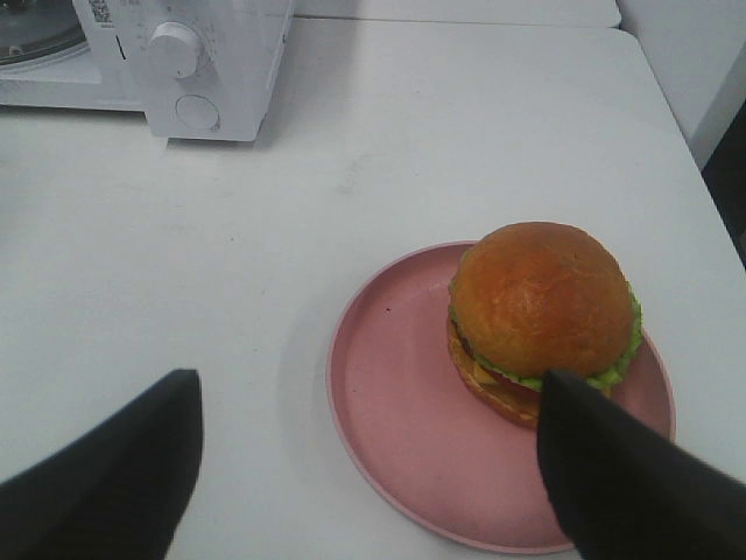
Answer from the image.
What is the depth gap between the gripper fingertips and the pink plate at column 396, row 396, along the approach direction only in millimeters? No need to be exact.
Approximately 213 mm.
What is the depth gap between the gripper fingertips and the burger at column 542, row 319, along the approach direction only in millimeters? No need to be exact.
Approximately 161 mm.
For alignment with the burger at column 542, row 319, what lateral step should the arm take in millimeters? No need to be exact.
Right by 89 mm.
